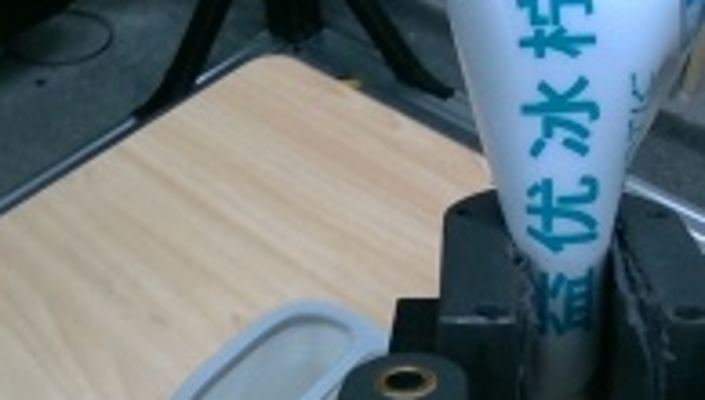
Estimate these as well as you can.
**Question:** Check whether point [30, 45] lies at a greater depth than point [601, 136].
A) Yes B) No
**Answer:** A

**Question:** Out of the toothpaste tube at [590, 27] and point [92, 81], which one is the farther away?
A) the toothpaste tube at [590, 27] B) point [92, 81]
**Answer:** B

**Question:** How far away does point [176, 358] sit from the point where this was shot?
A) 42 cm B) 11 cm C) 22 cm
**Answer:** A

